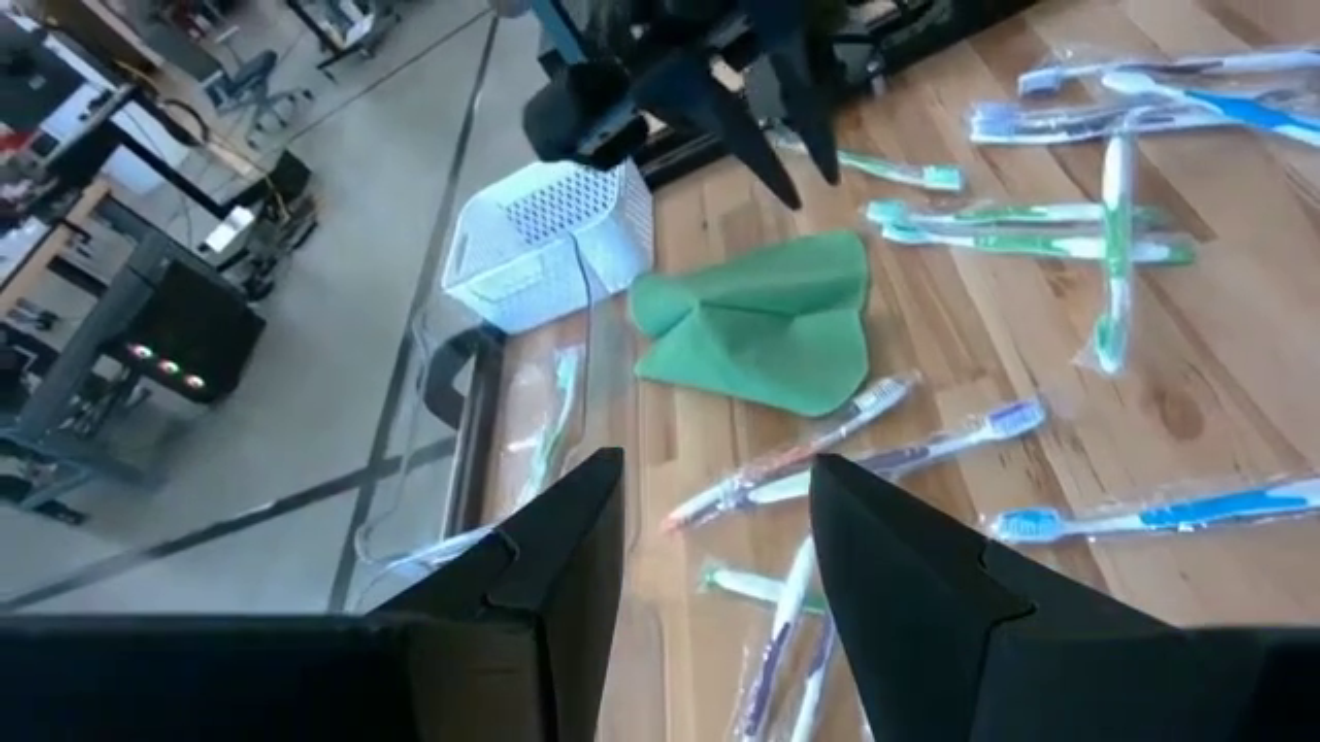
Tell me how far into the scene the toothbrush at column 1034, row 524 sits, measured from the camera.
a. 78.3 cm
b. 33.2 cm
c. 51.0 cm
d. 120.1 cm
b
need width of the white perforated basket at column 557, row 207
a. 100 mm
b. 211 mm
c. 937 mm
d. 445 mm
b
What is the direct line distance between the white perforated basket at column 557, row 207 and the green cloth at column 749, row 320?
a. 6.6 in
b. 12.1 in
b
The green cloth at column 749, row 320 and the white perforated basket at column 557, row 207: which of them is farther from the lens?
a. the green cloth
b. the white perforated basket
b
